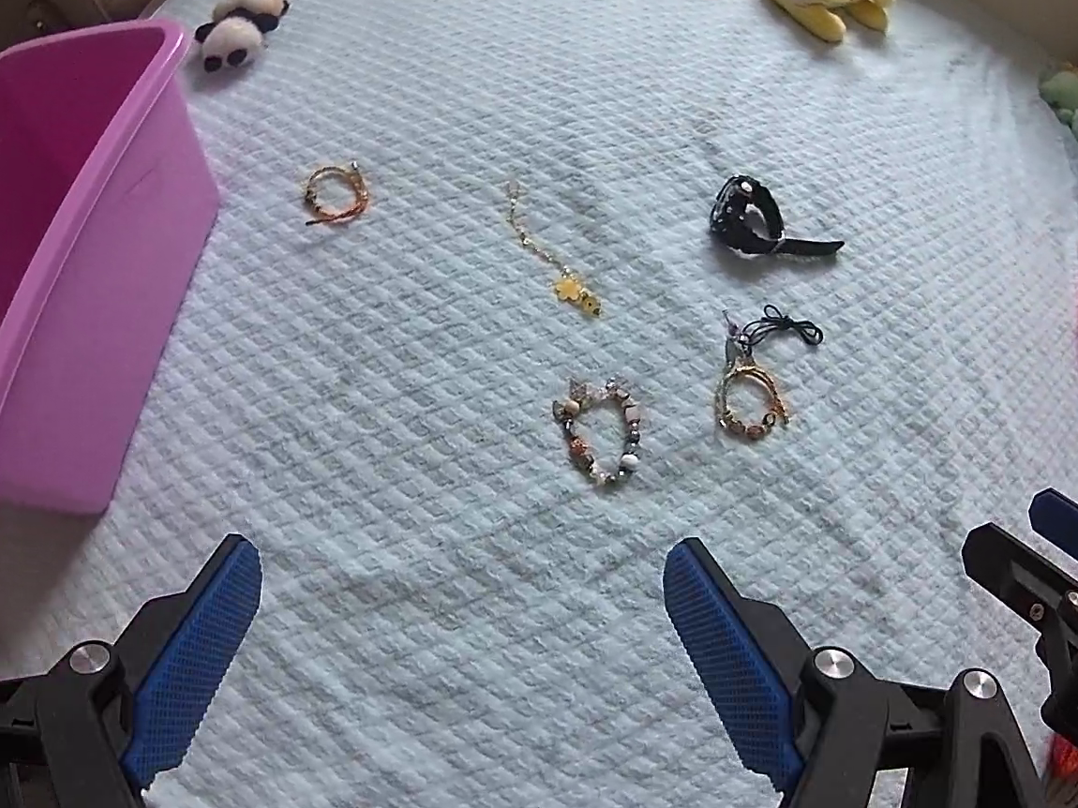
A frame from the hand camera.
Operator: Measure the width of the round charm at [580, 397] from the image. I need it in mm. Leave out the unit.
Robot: 54
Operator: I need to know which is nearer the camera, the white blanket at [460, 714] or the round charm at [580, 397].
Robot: white blanket
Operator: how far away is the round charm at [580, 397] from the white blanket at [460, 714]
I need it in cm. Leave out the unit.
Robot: 23.2
